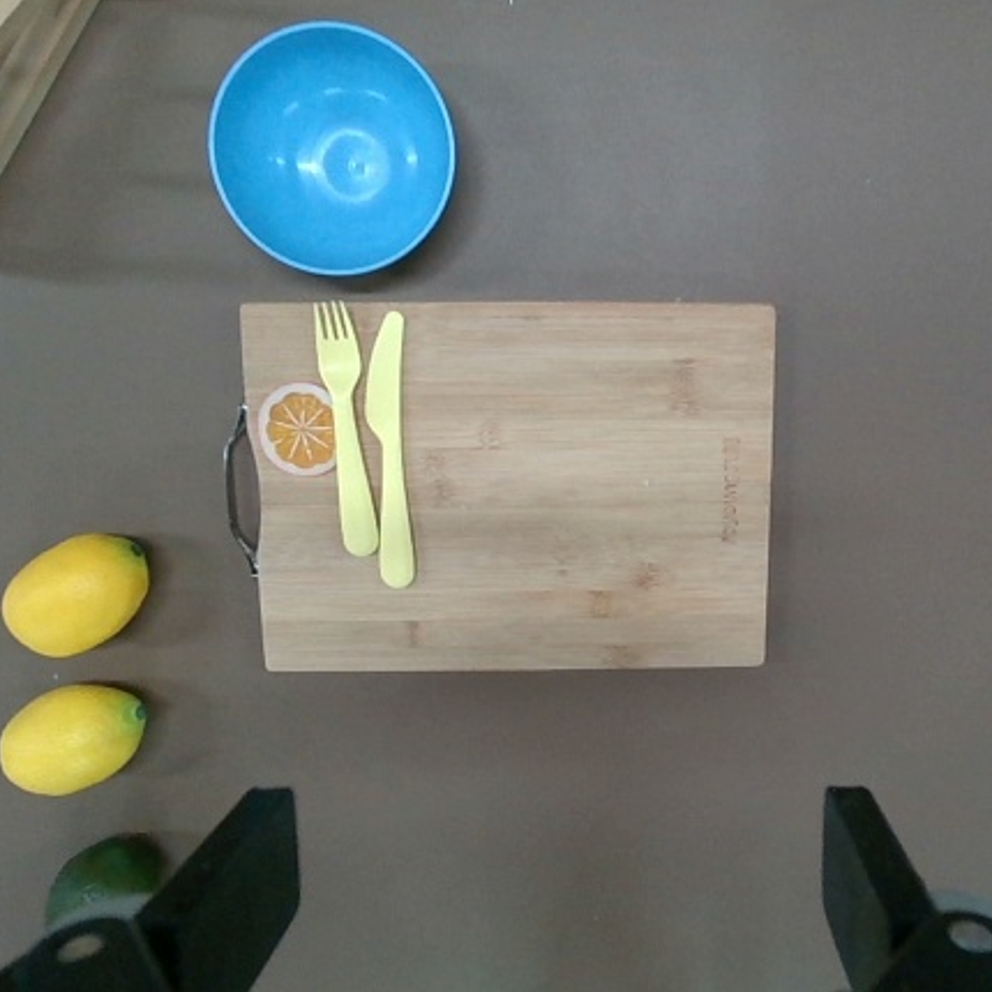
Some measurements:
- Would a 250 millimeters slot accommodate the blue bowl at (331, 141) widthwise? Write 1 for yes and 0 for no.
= 1
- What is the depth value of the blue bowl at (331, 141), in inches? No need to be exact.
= 21
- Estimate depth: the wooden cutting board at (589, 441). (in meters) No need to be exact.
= 0.56
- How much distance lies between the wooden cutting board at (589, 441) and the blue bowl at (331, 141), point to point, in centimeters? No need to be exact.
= 24
